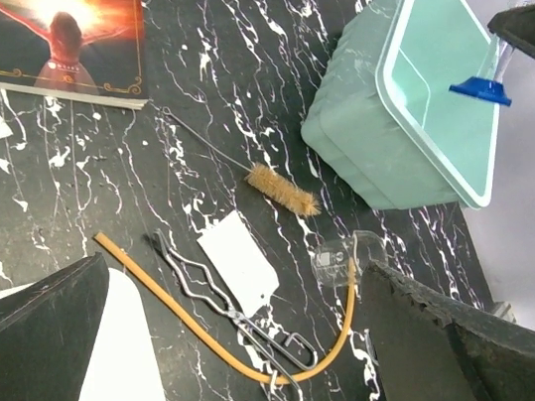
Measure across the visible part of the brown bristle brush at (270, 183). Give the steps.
Real size ≈ 17.3 cm
Endpoints: (187, 130), (318, 213)
Size in pixels = √((318 - 187)² + (213 - 130)²) = 155 px
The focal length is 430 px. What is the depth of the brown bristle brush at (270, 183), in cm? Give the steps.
Depth = focal length × real size / size in pixels = 430 × 17.3 / 155 = 48.0 cm
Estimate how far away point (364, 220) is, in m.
0.583
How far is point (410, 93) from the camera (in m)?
0.687
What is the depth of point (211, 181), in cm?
44.1
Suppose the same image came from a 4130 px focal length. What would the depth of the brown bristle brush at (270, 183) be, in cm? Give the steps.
Depth = focal length × real size / size in pixels = 4130 × 17.3 / 155 = 461.0 cm
